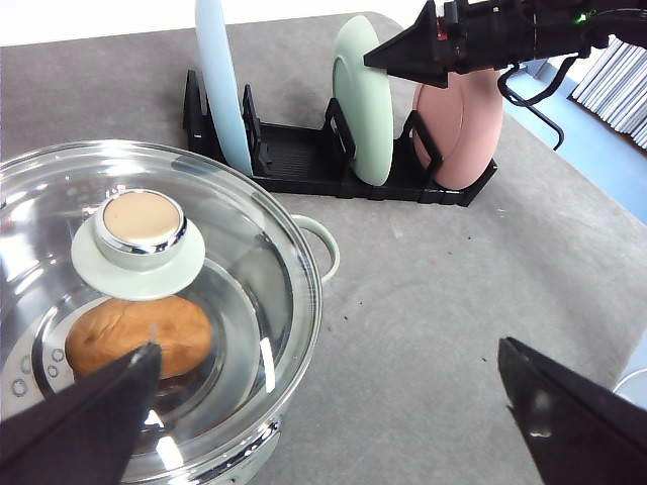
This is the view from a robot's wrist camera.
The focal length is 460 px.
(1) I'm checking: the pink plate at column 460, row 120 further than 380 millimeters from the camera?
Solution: Yep
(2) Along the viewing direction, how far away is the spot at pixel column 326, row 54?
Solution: 847 millimeters
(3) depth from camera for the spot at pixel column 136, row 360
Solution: 100 millimeters
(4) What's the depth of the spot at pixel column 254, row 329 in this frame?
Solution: 400 millimeters
